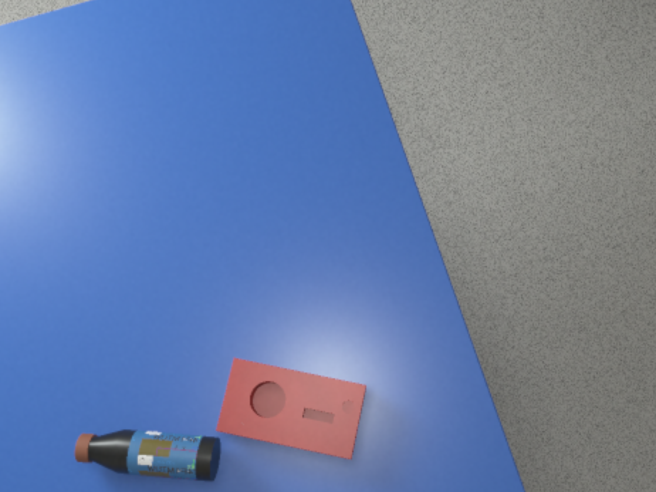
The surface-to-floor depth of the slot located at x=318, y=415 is 0.013 meters.
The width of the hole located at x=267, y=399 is 0.039 meters.
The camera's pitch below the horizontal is 74°.
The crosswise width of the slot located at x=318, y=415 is 0.011 meters.
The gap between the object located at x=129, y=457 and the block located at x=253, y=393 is 0.006 meters.
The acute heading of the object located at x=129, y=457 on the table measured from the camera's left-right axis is 6°.
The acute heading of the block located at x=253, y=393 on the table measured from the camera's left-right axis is 12°.
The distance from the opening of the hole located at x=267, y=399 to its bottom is 0.022 meters.
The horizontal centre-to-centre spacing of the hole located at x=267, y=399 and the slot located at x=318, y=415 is 0.057 meters.
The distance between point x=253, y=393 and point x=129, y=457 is 0.140 meters.
